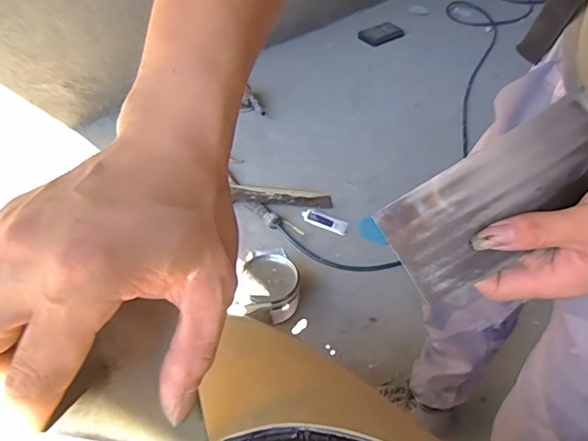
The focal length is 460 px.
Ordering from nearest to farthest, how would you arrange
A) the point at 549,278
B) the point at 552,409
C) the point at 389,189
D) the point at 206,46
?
the point at 206,46
the point at 549,278
the point at 552,409
the point at 389,189

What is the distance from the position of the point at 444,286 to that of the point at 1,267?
238 millimetres

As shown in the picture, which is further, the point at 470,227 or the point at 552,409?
the point at 552,409

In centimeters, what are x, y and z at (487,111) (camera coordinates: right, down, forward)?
(76.3, -42.7, 174.6)

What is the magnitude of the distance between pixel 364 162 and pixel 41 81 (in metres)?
1.039

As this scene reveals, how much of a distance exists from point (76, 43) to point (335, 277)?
106.5 cm

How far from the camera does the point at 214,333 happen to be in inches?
8.19

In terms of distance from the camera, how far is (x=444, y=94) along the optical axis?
6.119 feet

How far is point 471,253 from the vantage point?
0.286 m

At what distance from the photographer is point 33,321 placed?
17.0 cm

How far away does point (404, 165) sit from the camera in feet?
5.097

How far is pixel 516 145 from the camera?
0.272 m

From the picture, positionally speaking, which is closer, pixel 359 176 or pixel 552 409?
pixel 552 409

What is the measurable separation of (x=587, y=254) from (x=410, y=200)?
10.4cm

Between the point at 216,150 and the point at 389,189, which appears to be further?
the point at 389,189

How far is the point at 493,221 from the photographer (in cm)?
27.9

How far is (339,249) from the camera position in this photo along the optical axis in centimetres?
128.9

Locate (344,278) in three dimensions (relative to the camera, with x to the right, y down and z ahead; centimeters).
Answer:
(13.8, 15.8, 122.5)

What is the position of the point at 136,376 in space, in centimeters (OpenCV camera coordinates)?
(-7.1, 7.1, 21.2)

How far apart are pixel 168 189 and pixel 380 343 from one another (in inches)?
38.00

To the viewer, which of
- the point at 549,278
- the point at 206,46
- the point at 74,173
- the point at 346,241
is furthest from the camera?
the point at 346,241

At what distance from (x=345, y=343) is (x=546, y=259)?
86.1 cm

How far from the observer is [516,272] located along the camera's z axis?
280mm
